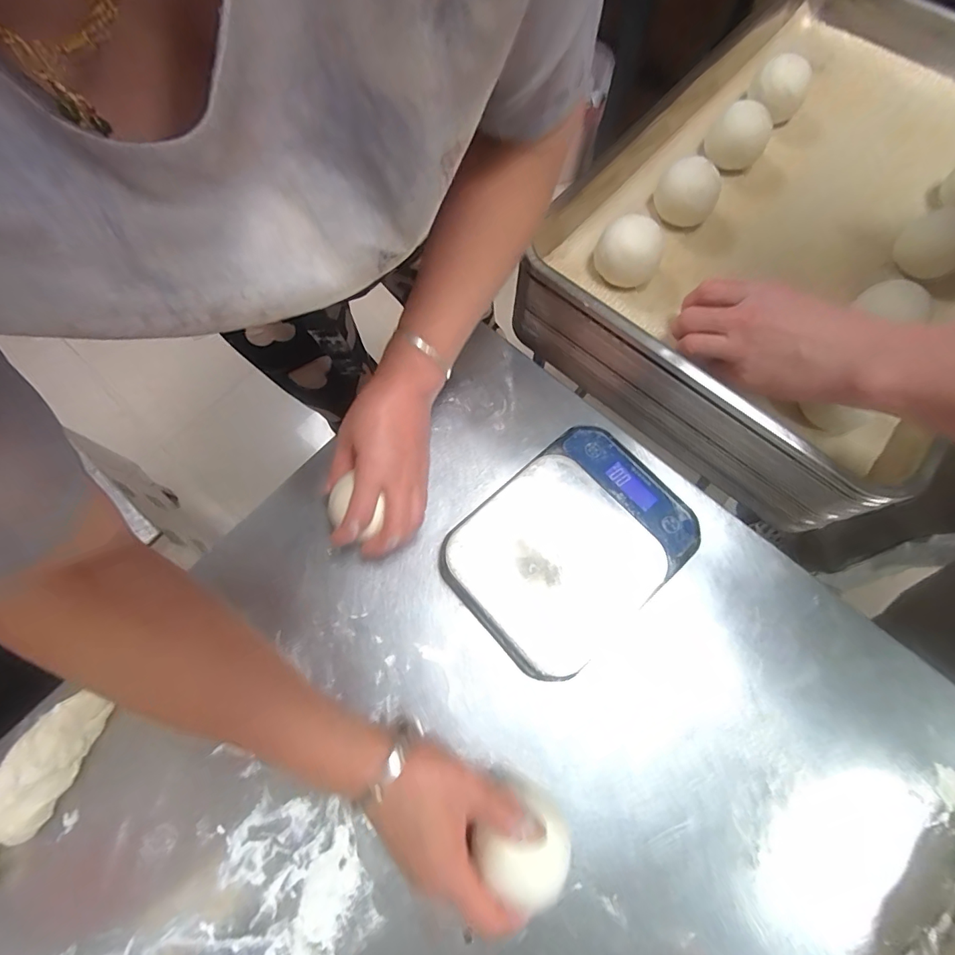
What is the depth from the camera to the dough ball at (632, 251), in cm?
45.8
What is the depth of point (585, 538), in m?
0.405
